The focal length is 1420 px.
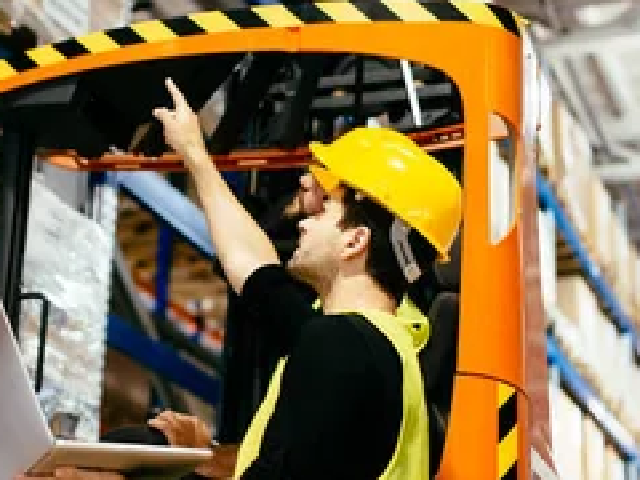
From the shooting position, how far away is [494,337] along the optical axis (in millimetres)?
2633

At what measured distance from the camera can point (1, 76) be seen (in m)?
3.25

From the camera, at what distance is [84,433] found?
465 cm

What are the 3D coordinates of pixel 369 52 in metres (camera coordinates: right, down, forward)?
(0.10, -0.39, 2.95)

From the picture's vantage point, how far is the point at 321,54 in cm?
314

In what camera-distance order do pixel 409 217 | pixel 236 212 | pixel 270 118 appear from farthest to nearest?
pixel 270 118 > pixel 236 212 > pixel 409 217

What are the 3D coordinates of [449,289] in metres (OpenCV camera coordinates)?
(0.27, 0.10, 2.95)

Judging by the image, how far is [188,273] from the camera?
9902mm

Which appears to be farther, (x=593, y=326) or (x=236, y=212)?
(x=593, y=326)

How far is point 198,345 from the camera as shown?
360 inches

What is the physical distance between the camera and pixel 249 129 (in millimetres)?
3731

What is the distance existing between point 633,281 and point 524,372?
356 inches

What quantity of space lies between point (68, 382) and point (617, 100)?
30.0 feet

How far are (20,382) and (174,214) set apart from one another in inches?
147

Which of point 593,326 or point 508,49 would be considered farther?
point 593,326

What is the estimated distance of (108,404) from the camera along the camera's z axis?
6.94 meters

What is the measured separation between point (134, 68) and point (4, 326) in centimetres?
98

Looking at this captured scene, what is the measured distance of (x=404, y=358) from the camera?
2294 millimetres

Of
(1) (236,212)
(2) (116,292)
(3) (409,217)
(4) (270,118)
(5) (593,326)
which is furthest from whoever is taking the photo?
(5) (593,326)

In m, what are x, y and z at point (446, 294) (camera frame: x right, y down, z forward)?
(0.25, 0.11, 2.77)

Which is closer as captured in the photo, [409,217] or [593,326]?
[409,217]

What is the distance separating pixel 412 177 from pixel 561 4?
8961 millimetres

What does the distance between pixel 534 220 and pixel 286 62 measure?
0.68 meters
